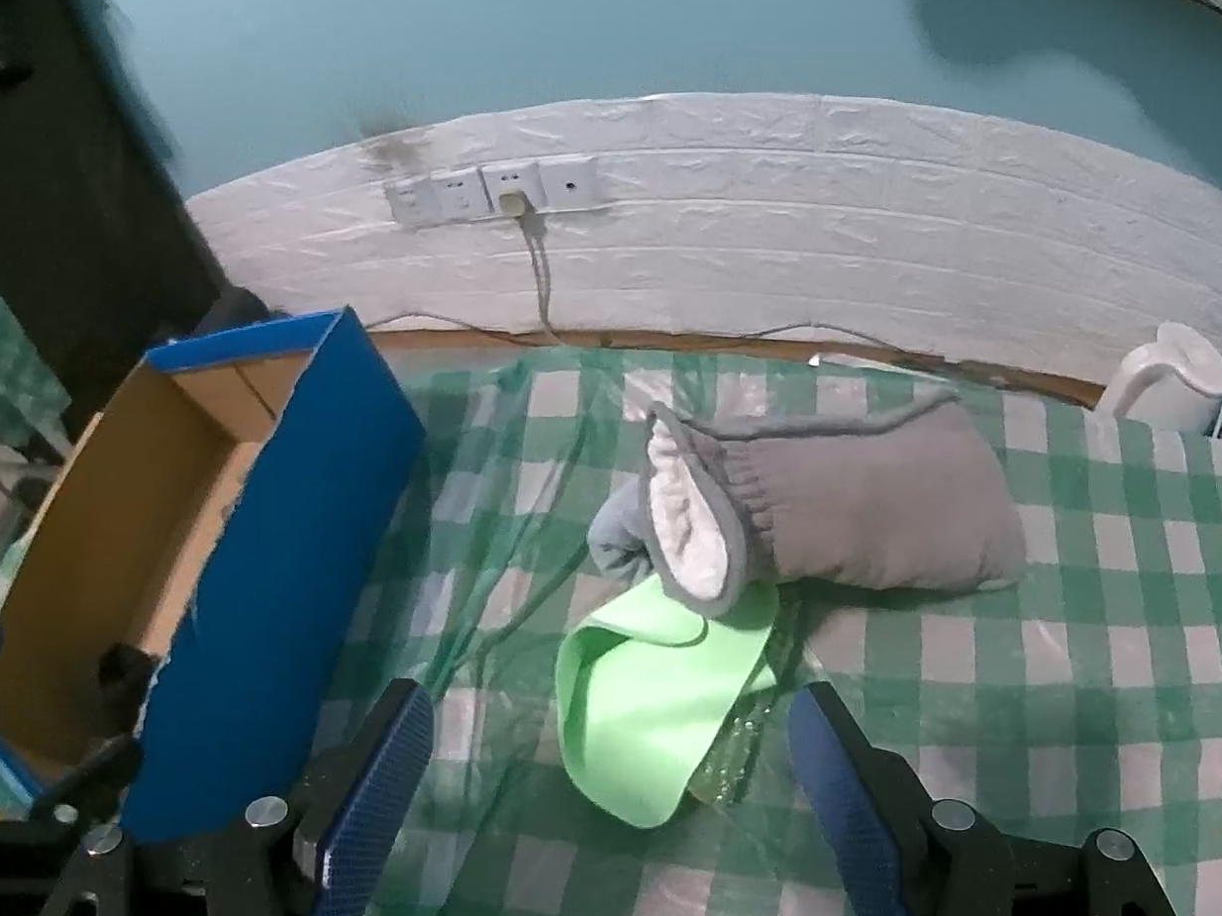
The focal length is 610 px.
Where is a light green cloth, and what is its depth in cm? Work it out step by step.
Location: (656, 707)
Edge pixels: (584, 618), (723, 725)
Apparent span = sqrt((723 - 584)^2 + (725 - 618)^2) = 175 px
Actual span ≈ 7.8 cm
Depth = focal length * actual span / apparent span = 610 * 7.8 / 175 = 27.2 cm
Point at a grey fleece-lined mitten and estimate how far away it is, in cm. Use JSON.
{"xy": [834, 509], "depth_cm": 23.1}
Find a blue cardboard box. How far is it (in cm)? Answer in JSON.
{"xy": [279, 529], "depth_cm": 25.9}
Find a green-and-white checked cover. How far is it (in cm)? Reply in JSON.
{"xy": [1081, 687], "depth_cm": 23.9}
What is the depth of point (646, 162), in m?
0.670
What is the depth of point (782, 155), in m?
0.611
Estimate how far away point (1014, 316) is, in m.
0.676
